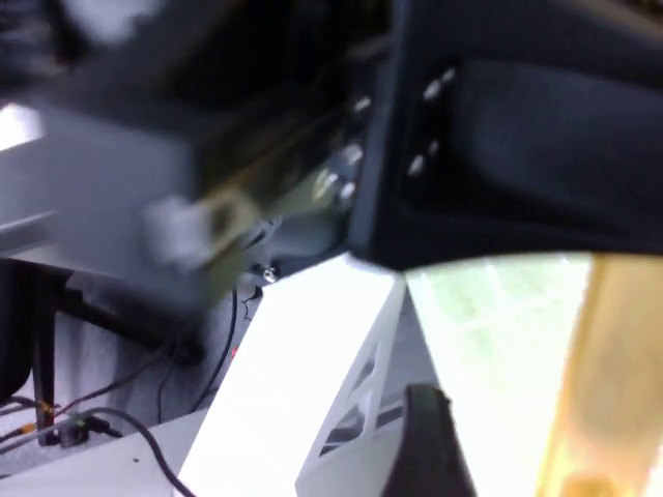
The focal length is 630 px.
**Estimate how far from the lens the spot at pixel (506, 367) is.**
38.6 centimetres.

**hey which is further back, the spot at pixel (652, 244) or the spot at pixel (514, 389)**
The spot at pixel (514, 389).

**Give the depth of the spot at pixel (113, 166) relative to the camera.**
9.2 centimetres.

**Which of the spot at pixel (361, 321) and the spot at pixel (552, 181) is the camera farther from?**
The spot at pixel (361, 321).

